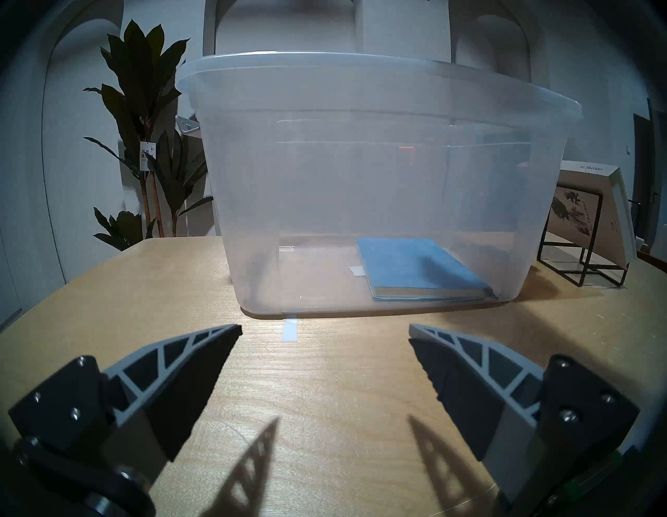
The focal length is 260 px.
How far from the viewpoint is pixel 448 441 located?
0.444 ft

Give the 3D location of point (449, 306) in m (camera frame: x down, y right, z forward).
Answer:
(0.055, 0.136, 0.276)

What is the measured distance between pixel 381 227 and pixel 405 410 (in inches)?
5.79

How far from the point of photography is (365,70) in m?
0.168

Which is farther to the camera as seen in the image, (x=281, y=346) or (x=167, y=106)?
(x=167, y=106)

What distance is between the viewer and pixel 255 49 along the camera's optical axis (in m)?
1.239

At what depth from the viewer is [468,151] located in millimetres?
206

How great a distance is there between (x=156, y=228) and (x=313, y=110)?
51.38 inches

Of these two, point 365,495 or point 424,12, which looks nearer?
point 365,495

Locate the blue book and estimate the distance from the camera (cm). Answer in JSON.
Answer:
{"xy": [419, 269], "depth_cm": 25.1}

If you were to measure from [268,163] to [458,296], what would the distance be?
236 mm

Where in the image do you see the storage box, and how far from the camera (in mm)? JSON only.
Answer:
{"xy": [361, 145], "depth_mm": 199}

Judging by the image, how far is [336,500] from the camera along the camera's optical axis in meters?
0.107

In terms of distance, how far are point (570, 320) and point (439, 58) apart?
150.4 cm

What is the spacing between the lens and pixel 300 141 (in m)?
0.195

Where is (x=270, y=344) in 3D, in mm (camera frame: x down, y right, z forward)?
(79, -52, 225)

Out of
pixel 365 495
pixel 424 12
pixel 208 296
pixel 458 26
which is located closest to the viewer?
pixel 365 495

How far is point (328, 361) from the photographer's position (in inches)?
8.08

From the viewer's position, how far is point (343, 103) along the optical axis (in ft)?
0.596
